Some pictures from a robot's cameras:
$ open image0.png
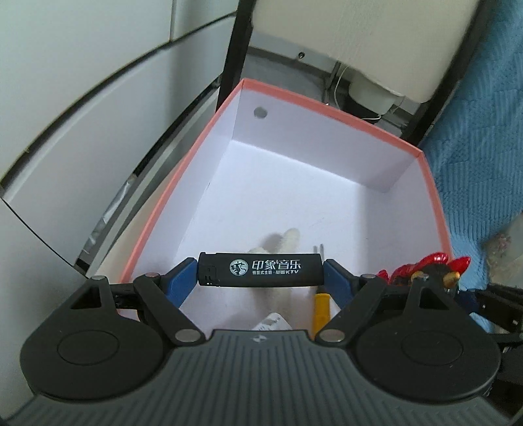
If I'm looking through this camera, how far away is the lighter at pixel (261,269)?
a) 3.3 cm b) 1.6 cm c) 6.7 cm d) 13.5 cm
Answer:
d)
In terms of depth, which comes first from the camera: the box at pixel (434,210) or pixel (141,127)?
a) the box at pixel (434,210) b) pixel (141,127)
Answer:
a)
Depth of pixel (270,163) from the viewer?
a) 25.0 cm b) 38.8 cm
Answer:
b)
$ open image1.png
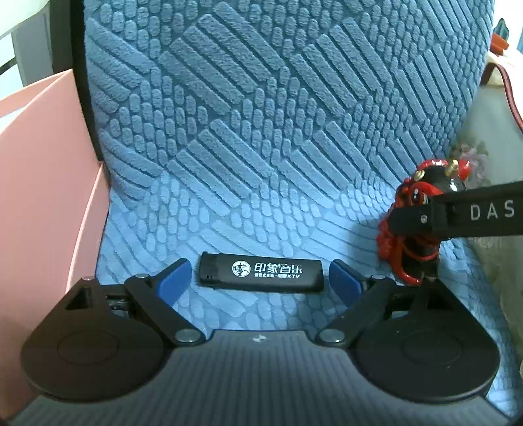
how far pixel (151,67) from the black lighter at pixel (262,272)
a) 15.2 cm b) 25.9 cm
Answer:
a)
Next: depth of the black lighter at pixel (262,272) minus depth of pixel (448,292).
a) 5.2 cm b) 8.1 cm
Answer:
b)
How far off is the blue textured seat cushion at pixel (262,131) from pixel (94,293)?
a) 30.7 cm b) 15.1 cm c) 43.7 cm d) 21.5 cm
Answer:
b)
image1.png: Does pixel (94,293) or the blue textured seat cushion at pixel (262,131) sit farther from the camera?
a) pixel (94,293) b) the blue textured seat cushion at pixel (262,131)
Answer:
b)
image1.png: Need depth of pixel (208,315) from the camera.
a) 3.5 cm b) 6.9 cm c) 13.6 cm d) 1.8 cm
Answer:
c)
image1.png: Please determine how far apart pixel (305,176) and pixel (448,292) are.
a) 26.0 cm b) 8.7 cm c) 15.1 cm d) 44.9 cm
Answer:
c)
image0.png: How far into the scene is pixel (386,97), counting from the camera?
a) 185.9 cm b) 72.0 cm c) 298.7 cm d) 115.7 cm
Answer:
d)
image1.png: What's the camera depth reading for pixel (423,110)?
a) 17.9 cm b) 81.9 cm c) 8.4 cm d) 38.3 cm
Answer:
a)
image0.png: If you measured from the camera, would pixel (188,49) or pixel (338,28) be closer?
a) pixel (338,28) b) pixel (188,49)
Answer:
a)
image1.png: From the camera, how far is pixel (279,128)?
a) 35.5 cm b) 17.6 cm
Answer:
b)
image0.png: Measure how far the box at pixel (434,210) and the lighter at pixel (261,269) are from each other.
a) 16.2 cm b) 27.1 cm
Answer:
b)
